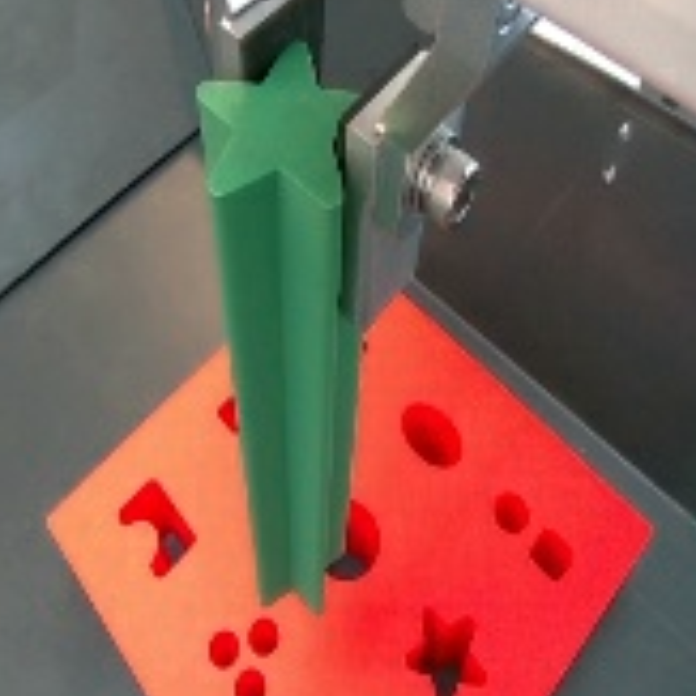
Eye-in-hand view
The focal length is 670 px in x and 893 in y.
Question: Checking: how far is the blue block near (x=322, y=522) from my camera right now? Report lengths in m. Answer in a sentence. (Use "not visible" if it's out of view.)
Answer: not visible

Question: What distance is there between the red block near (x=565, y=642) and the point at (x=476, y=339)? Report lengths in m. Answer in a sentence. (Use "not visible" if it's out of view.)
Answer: The distance of the red block near (x=565, y=642) from the point at (x=476, y=339) is about 0.186 meters.

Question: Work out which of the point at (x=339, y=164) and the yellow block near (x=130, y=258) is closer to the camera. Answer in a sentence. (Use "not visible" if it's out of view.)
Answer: not visible

